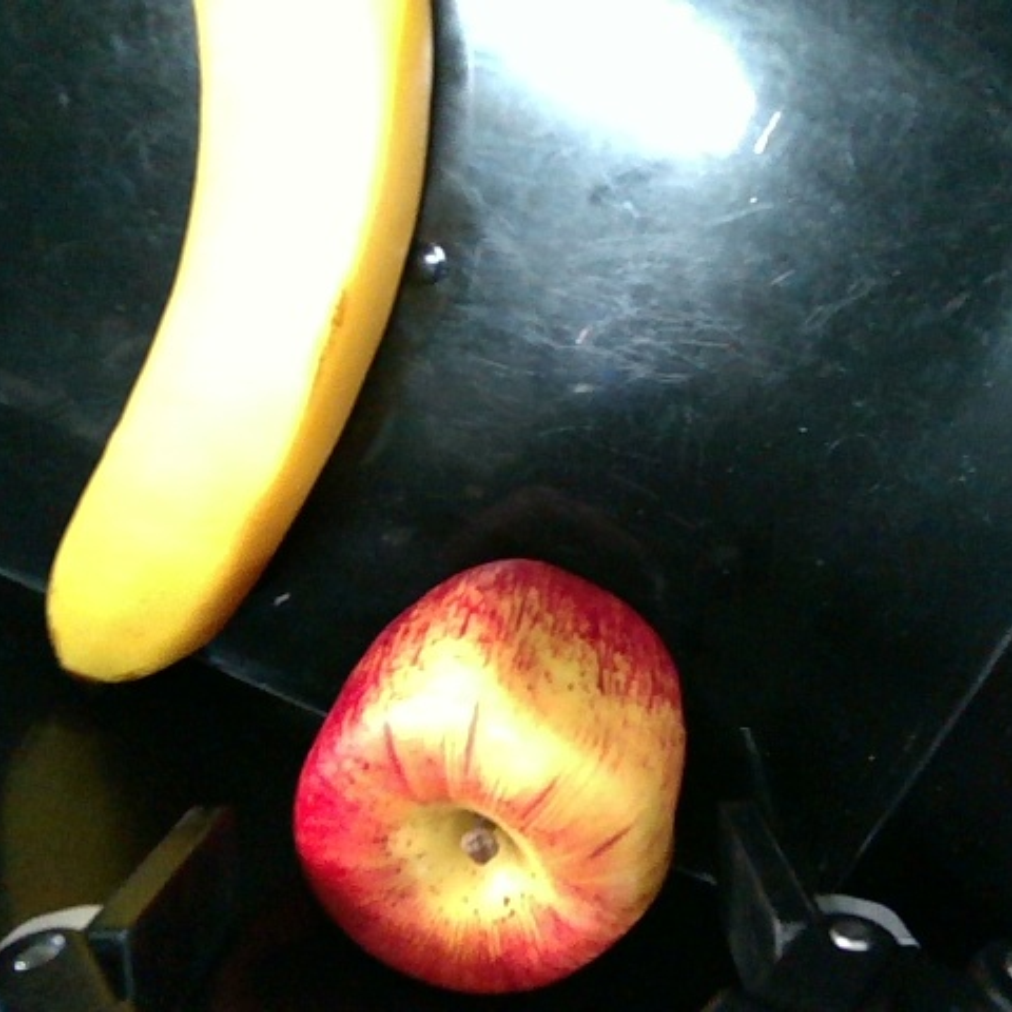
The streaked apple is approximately 7 centimetres in width.
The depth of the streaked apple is 13 centimetres.
